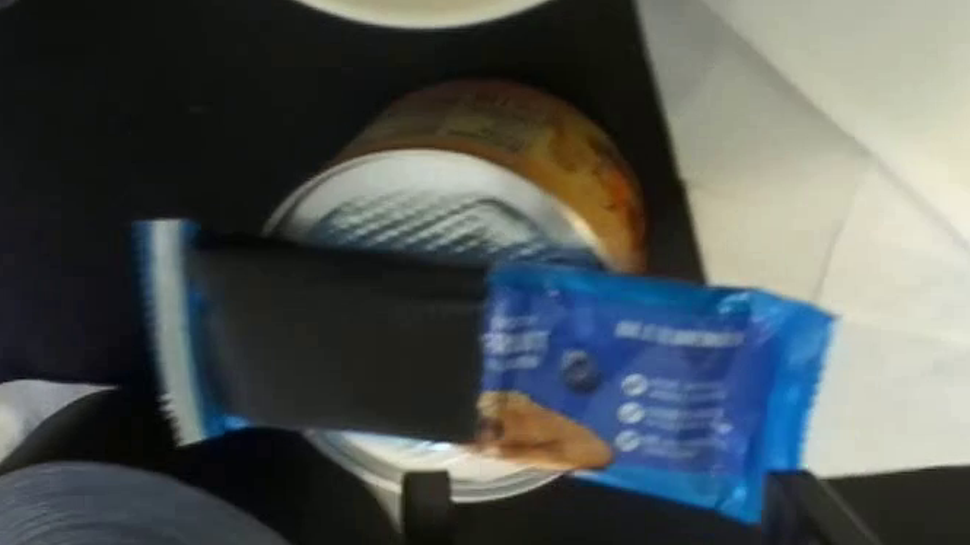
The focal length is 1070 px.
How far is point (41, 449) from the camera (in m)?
0.32
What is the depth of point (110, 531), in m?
0.32
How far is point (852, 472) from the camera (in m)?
0.30
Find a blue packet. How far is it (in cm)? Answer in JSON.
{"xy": [648, 373], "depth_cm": 18.4}
